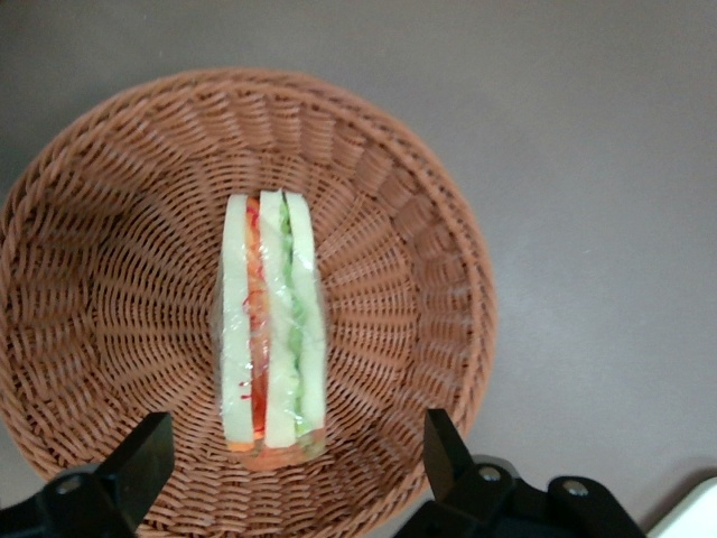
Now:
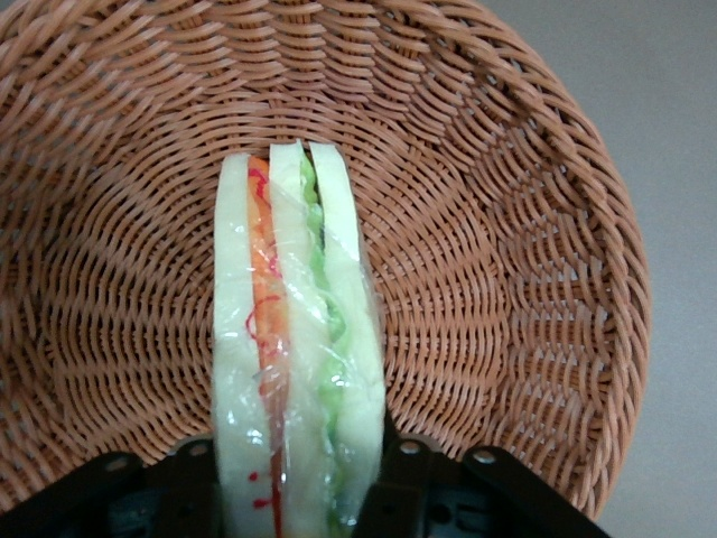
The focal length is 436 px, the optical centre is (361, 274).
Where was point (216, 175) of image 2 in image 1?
[222, 206]
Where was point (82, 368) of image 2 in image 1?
[117, 329]
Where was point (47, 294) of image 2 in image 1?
[98, 276]
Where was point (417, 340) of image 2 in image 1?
[349, 329]
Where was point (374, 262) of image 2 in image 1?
[323, 273]
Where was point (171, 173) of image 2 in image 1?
[191, 201]
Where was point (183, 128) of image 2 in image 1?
[202, 171]
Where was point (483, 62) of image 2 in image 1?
[397, 155]
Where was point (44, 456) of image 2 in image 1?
[86, 386]
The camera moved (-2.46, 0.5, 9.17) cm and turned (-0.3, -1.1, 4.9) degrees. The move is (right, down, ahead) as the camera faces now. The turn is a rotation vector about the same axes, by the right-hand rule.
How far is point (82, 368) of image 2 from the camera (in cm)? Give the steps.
In image 1: (117, 329)
Lens distortion: small
Corrected for the turn = (117, 329) rotated by (0.3, 1.1, -4.9) degrees = (133, 346)
Shift in x = 133 − 82 = 51 px
Pixels from centre = 133 − 361 = -228 px
Depth = (focal length × move right − pixels from centre × move ahead) / shift = (436 × (-2.46) − (-228) × 9.17) / 51 = (-1072.56 − (-2090.76)) / 51 = 1018.2 / 51 = 20.0 cm
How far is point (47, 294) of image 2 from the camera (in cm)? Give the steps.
In image 1: (98, 276)
Lens distortion: small
Corrected for the turn = (98, 276) rotated by (0.3, 1.1, -4.9) degrees = (110, 296)
Shift in x = 110 − 47 = 63 px
Pixels from centre = 110 − 361 = -251 px
Depth = (focal length × move right − pixels from centre × move ahead) / shift = (436 × (-2.46) − (-251) × 9.17) / 63 = (-1072.56 − (-2301.67)) / 63 = 1229.11 / 63 = 19.5 cm
